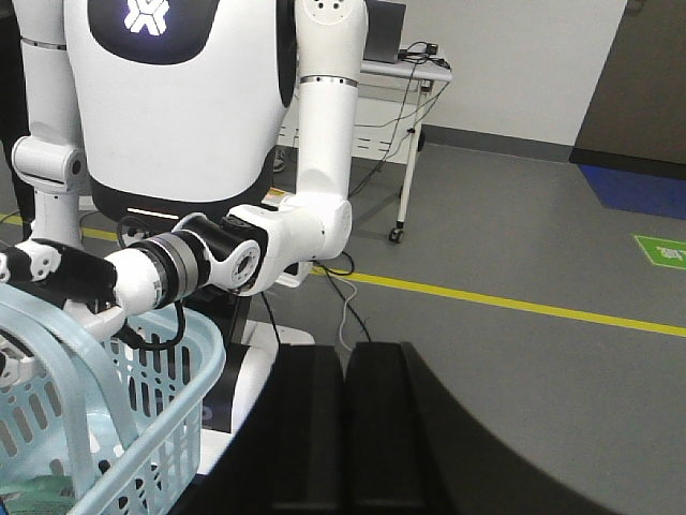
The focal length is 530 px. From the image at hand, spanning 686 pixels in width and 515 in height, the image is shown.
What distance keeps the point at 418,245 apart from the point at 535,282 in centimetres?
53.2

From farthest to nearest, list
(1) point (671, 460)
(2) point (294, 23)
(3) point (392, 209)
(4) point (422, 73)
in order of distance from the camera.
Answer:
(3) point (392, 209) > (4) point (422, 73) > (1) point (671, 460) > (2) point (294, 23)

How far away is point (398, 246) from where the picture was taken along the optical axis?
95.22 inches

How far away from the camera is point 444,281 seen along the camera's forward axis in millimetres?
2207

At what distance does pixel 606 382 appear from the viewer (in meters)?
1.789

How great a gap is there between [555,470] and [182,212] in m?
1.270

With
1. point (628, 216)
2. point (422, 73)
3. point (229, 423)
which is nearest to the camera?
point (229, 423)

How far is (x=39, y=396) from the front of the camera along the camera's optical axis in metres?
0.550

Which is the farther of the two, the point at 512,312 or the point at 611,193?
the point at 611,193

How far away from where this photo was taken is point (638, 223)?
9.734 feet

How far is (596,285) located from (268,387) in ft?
8.200

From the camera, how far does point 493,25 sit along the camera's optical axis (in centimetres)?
321.4

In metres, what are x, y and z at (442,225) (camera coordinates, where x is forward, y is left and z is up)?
(2.650, -0.502, 0.075)

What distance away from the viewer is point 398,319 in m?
1.945

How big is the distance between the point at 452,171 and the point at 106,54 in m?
2.839

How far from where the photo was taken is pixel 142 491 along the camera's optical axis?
420mm

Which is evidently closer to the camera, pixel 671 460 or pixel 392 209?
pixel 671 460

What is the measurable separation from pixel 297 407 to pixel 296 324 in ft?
5.894

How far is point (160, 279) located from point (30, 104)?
0.543m

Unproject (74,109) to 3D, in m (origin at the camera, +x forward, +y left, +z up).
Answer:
(0.843, 0.426, 0.208)

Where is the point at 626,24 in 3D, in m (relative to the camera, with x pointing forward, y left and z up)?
(3.261, -1.747, 1.334)

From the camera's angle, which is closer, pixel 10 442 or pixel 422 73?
pixel 10 442

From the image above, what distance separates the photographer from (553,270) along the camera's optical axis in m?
2.397
